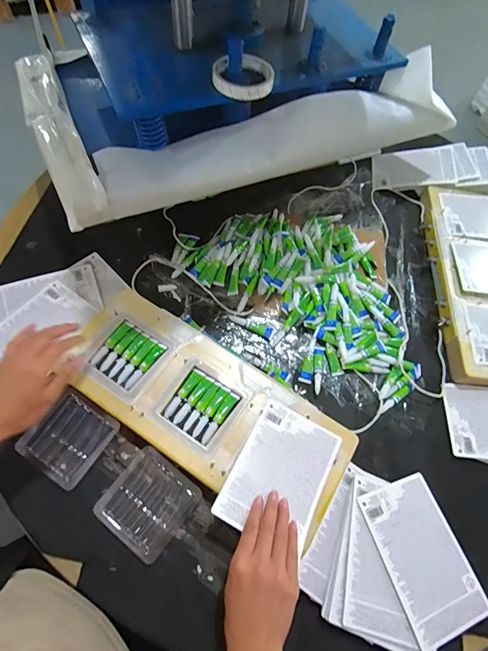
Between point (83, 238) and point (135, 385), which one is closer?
point (135, 385)

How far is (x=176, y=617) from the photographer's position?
1.377 feet

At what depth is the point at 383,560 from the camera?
442mm

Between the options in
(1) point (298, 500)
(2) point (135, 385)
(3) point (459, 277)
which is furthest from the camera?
(3) point (459, 277)

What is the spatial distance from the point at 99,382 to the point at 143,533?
208mm

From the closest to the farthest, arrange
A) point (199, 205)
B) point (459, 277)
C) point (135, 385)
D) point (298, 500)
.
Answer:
point (298, 500) → point (135, 385) → point (459, 277) → point (199, 205)

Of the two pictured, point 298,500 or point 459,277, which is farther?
point 459,277

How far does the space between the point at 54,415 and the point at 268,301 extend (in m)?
0.375

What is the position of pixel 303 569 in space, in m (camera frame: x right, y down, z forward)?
(0.075, 0.306, 0.441)

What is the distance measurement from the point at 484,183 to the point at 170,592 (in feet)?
2.969

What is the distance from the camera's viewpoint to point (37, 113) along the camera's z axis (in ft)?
1.887

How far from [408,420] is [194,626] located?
0.403m

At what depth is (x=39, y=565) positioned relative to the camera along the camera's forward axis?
1.423 feet

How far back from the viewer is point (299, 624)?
42.8 cm

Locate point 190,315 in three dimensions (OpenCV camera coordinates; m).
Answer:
(-0.091, -0.016, 0.595)

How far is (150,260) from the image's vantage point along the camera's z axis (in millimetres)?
631

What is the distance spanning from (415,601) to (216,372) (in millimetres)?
375

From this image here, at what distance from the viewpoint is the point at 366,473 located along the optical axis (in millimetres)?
502

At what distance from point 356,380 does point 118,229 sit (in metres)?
0.515

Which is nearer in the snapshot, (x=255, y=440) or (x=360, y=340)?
(x=255, y=440)

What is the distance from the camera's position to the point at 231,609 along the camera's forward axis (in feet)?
1.126

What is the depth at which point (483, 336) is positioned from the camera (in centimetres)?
58.3

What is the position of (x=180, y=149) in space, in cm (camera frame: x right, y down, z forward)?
(-9.7, -27.2, 54.1)
